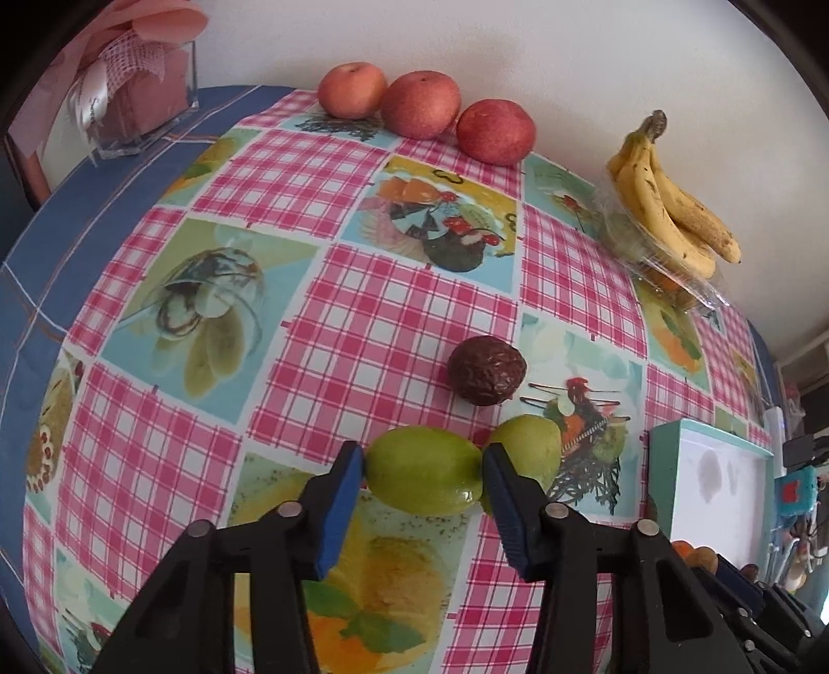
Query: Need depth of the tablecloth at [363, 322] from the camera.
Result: Close to 0.170m.
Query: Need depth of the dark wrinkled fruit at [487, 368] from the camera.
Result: Close to 0.149m.
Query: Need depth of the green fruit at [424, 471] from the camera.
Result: Close to 0.118m.
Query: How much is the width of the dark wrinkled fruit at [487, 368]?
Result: Looks like 0.038m.
